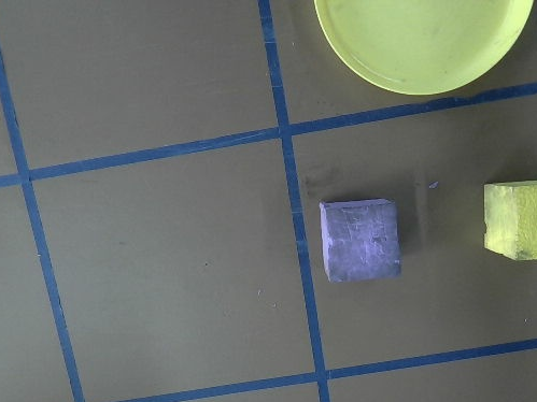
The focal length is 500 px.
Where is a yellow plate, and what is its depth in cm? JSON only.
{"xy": [414, 47], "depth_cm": 42.9}
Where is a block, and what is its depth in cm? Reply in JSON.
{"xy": [535, 217], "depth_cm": 39.7}
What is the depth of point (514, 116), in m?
0.44
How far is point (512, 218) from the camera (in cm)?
40.4
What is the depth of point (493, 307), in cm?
47.9
